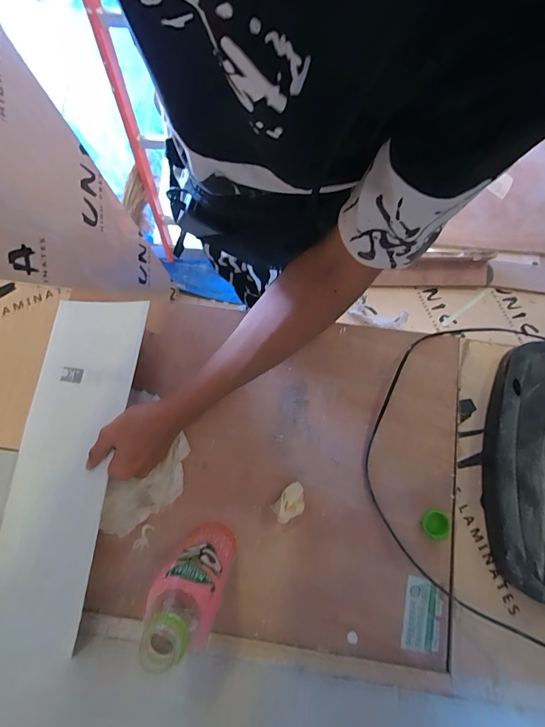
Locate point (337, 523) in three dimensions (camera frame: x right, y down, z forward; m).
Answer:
(0.081, 0.199, 0.434)

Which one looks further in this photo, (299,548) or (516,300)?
(516,300)

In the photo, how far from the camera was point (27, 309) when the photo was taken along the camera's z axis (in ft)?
1.651

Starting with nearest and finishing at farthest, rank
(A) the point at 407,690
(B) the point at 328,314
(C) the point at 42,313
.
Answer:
(B) the point at 328,314 → (A) the point at 407,690 → (C) the point at 42,313

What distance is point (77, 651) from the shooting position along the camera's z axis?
0.375m

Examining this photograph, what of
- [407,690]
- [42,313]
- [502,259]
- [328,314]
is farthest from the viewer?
[502,259]

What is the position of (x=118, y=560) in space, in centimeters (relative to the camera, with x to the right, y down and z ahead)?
(-19.1, 24.4, 43.2)

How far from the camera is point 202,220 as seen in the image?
17.28 inches

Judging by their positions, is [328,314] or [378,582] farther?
[378,582]

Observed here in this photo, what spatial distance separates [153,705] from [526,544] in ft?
1.416

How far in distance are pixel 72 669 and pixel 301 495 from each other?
11.72 inches

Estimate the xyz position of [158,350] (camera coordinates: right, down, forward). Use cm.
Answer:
(-16.1, -1.8, 49.1)

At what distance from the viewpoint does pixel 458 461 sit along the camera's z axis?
0.448 metres

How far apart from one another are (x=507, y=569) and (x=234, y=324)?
454 millimetres

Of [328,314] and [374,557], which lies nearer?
[328,314]

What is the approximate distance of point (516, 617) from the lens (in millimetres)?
407

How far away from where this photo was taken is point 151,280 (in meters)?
1.136

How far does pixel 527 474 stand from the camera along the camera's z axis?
1.338 feet

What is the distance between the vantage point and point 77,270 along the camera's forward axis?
3.042 ft

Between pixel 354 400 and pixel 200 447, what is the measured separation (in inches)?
8.32

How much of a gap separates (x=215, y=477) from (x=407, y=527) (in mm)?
246

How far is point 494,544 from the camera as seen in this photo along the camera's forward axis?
1.368ft

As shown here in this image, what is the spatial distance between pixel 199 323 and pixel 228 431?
162mm
